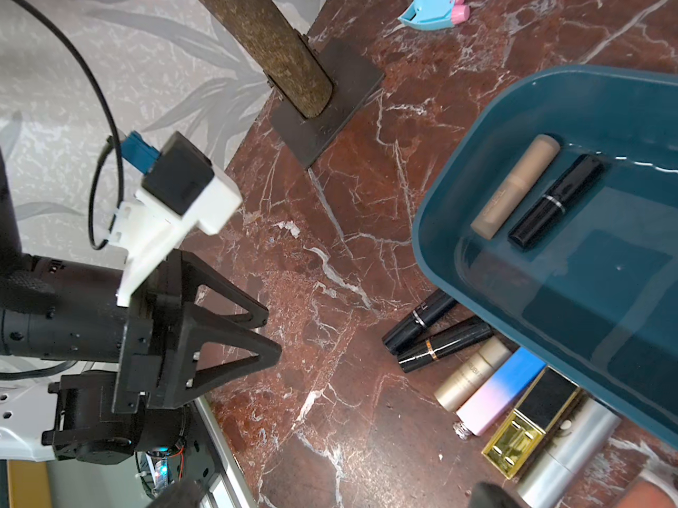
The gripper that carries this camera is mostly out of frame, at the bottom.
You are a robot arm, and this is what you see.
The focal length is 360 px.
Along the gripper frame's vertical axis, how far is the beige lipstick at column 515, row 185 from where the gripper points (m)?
0.034 meters up
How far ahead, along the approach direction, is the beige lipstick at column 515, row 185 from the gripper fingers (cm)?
23.1 centimeters
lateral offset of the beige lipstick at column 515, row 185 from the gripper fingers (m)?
0.148 meters to the right
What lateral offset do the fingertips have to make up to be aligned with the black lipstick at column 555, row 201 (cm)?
16.7 centimeters to the right
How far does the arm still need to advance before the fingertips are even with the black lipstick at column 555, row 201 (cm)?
20.5 centimeters
